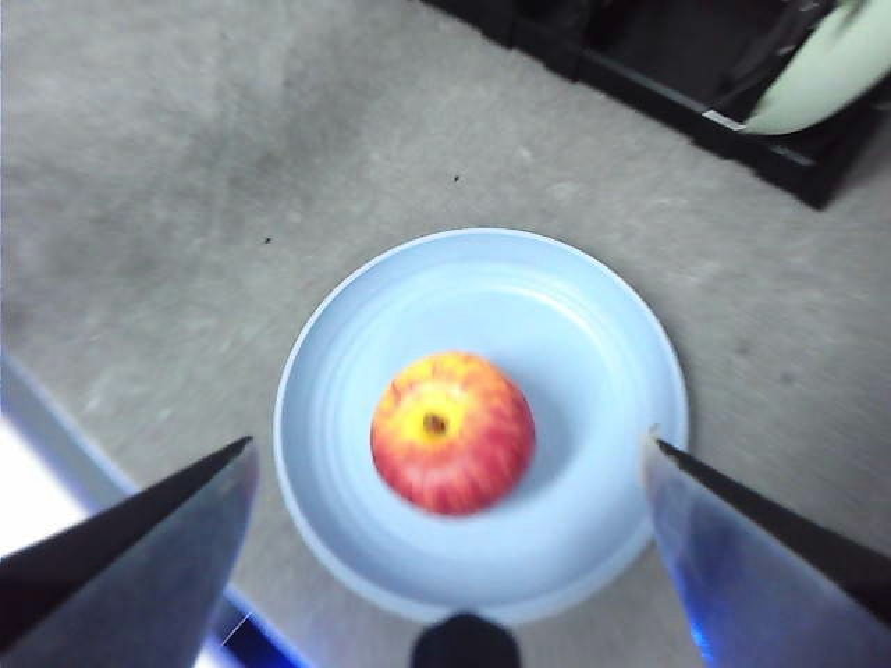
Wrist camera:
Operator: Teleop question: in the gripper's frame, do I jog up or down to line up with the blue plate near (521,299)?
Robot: Down
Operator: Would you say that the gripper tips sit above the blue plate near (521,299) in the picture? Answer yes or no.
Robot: No
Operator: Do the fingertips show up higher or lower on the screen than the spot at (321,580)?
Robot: Higher
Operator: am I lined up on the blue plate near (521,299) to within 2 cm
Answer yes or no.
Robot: No
